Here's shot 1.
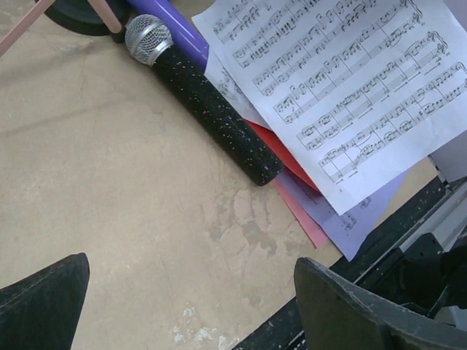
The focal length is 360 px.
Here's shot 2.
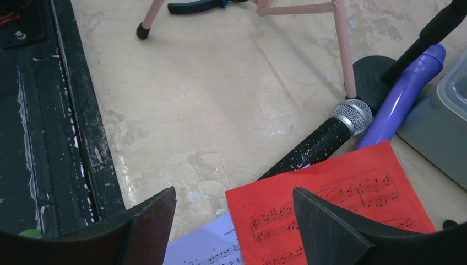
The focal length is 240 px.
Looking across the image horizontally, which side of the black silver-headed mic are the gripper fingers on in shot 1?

right

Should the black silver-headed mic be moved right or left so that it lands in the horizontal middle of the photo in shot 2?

left

